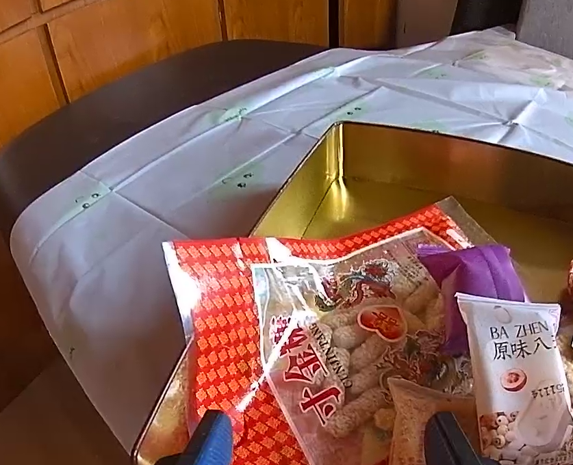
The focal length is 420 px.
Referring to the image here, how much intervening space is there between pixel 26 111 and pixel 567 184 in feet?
2.516

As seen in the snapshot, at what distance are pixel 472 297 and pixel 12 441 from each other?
962 mm

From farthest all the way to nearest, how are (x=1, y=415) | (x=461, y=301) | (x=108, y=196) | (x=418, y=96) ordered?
(x=1, y=415)
(x=418, y=96)
(x=108, y=196)
(x=461, y=301)

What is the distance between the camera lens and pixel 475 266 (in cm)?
18.8

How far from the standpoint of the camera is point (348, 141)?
31.8 centimetres

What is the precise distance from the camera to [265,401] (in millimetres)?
187

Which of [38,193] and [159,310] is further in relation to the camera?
[38,193]

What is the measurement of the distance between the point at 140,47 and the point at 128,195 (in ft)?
1.724

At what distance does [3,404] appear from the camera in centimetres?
73.8

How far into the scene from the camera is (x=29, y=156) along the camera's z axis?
0.492 metres

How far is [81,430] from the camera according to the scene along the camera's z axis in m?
0.720

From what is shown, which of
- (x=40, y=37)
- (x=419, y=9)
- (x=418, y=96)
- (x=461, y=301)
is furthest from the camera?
(x=419, y=9)

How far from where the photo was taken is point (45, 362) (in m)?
0.815

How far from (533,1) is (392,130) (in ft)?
2.857

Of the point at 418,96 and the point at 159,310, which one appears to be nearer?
the point at 159,310

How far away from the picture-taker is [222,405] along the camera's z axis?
17.7 cm

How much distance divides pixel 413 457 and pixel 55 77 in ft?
2.533

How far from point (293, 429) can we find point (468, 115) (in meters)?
0.392

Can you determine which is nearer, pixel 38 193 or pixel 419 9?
pixel 38 193

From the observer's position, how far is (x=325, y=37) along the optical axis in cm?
113.0

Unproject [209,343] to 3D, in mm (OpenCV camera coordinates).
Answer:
(-33, 46, 173)

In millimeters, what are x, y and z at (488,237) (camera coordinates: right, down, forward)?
(130, 0, 251)

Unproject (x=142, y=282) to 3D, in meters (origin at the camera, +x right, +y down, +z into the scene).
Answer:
(-0.099, 0.031, 0.277)
